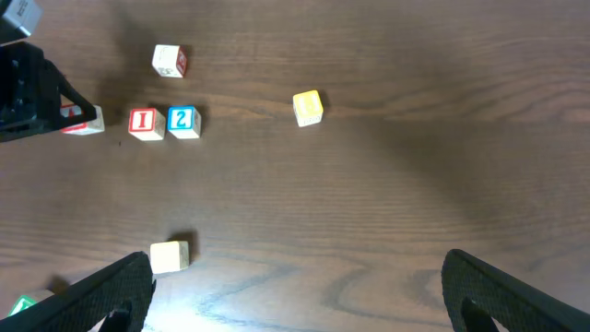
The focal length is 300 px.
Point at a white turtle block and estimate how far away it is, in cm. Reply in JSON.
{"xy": [182, 115], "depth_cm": 35.3}
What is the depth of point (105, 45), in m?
0.41
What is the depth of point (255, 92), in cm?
39.2
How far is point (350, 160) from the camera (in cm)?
36.8
